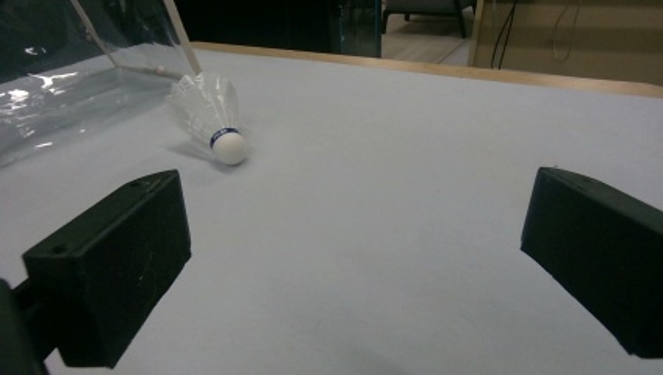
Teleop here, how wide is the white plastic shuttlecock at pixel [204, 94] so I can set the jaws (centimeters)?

I'd estimate 4.5 centimeters.

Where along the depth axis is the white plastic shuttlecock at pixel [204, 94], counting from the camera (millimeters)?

277 millimeters.

